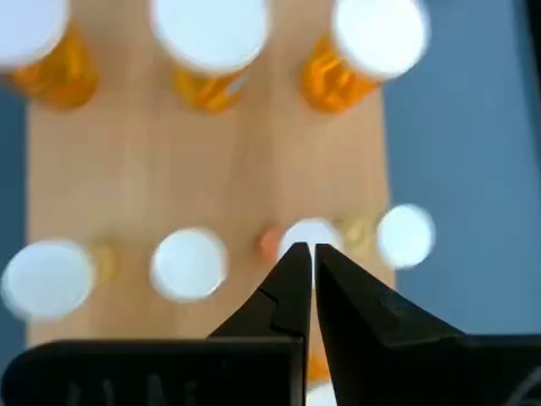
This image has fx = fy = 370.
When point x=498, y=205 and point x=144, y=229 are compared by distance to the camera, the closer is point x=144, y=229.
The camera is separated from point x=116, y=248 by 0.193 m.
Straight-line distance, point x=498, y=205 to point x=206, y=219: 0.230 m.
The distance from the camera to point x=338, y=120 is 0.225 m.
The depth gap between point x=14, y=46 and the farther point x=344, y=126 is 0.095 m.
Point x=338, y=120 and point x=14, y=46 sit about 0.162 m from each other.
